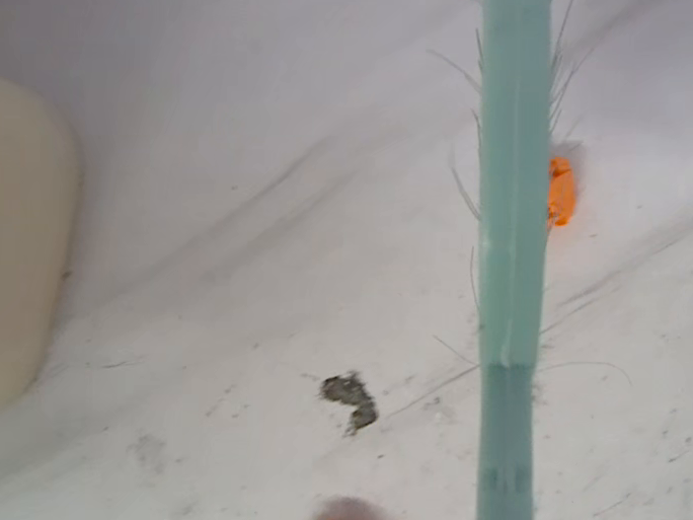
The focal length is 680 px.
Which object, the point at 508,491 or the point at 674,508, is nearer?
the point at 508,491

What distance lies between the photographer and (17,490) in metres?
0.432

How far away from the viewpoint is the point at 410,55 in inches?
13.03

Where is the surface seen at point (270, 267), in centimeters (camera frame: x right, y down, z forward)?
(-3.4, 0.3, 36.0)

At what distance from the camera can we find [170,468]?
14.83 inches

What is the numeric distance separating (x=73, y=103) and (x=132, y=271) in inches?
4.29

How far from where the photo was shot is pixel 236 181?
37.7cm

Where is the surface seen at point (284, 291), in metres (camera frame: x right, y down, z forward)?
(-0.027, 0.015, 0.353)

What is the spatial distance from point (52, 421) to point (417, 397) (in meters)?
0.225

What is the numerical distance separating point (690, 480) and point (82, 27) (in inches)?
16.13

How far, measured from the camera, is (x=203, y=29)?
0.403 metres

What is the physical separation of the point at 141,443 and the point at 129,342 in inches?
2.01

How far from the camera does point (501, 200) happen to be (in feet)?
0.310

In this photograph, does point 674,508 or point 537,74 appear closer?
point 537,74

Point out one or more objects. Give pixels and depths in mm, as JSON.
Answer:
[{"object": "green brush", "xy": [514, 154], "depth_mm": 95}]

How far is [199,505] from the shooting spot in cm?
36.4

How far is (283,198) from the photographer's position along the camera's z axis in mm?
360
